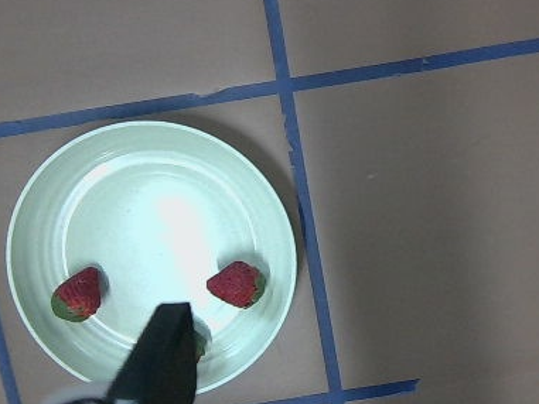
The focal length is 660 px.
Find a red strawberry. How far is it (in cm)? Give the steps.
Location: (239, 283)
Endpoints: (222, 300), (255, 267)
Span in the image = √((255 - 222)² + (300 - 267)²) = 47 px
Actual span ≈ 3.2 cm
Distance = focal length × actual span / span in the image = 660 × 3.2 / 47 = 44.9 cm
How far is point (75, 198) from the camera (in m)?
0.46
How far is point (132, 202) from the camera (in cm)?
46.7
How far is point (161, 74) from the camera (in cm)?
46.1
